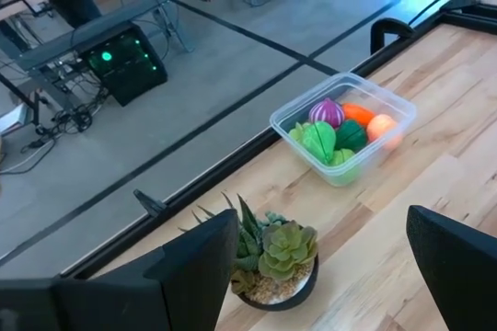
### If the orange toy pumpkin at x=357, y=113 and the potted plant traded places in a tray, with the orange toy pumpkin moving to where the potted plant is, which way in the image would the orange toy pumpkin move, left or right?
left

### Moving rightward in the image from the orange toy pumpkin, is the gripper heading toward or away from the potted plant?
away from

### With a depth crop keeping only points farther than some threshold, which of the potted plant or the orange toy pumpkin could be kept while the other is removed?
the orange toy pumpkin

